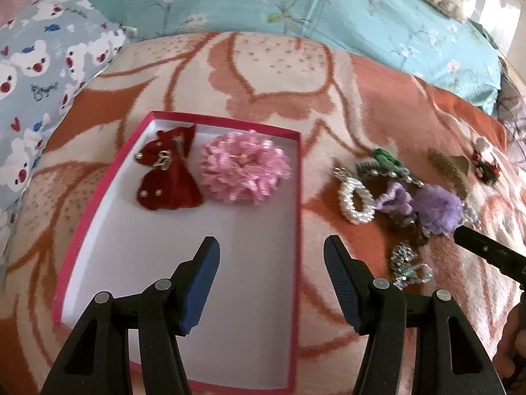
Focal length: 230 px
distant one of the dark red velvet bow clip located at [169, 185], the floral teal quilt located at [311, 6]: the floral teal quilt
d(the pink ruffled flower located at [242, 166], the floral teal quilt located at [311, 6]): 39.5 cm
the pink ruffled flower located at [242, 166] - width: 9.1 cm
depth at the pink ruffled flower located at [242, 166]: 23.0 cm
